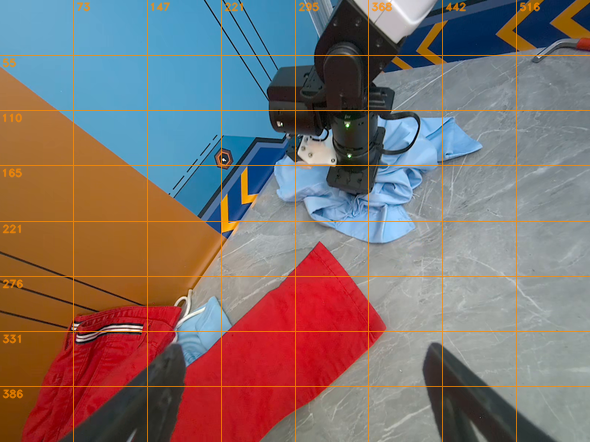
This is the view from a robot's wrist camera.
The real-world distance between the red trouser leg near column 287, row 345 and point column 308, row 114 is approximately 30.1 centimeters.
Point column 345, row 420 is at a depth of 29.3 centimeters.
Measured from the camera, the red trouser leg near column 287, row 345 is 37.0 centimeters away.
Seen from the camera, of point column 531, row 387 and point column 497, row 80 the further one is point column 497, row 80.
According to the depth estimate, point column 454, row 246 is 32.6 centimeters from the camera.
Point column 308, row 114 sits 28.3 centimeters from the camera.
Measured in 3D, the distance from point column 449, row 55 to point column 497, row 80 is 19.7 centimeters.
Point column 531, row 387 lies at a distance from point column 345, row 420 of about 19.3 centimeters.
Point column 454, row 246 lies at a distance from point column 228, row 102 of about 52.5 centimeters.
